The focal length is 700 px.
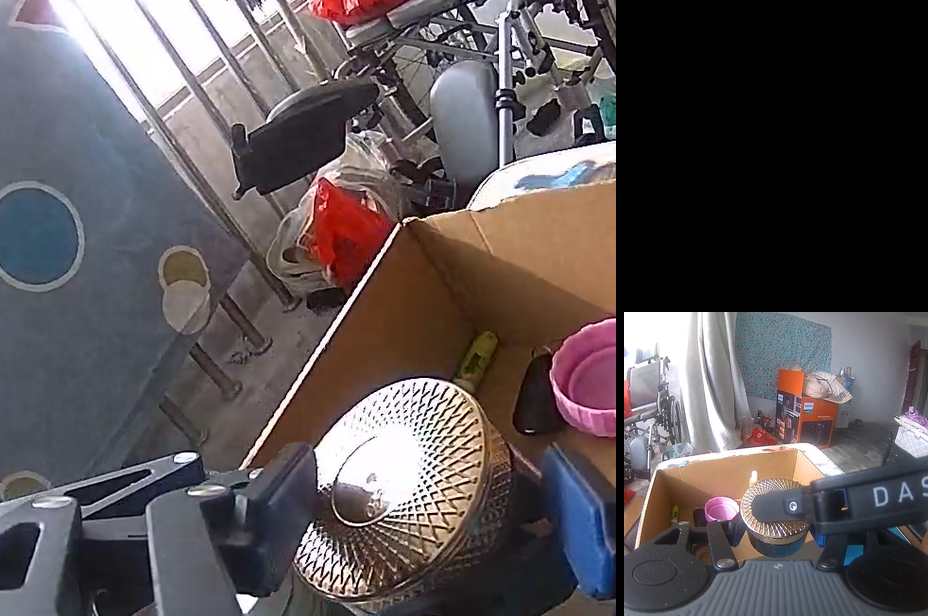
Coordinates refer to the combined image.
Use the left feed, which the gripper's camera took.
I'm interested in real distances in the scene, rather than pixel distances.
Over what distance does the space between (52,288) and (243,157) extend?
0.49 metres

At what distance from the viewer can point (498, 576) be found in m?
0.12

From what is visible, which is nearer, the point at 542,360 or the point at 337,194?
the point at 542,360

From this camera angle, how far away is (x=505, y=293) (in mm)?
445

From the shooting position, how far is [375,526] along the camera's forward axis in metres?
0.13

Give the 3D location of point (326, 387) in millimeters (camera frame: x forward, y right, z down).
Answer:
(390, 10, 44)

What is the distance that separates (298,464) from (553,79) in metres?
1.31

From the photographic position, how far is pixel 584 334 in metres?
0.40

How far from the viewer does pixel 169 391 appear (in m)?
1.57

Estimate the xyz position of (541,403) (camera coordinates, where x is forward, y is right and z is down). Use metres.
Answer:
(0.399, 0.137, 0.057)

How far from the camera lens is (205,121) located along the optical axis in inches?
68.39

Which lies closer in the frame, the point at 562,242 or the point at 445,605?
the point at 445,605

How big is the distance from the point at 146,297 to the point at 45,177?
1.119ft

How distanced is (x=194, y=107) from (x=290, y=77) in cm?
33.1

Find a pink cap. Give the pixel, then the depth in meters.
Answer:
(615, 378), 0.385 meters

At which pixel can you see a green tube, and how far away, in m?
(479,353), 0.467 m

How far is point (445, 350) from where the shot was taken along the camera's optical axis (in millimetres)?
464

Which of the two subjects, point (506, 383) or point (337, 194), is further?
point (337, 194)

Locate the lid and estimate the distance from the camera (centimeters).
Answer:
[407, 502], 13.1 centimeters

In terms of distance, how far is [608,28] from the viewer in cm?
131.9
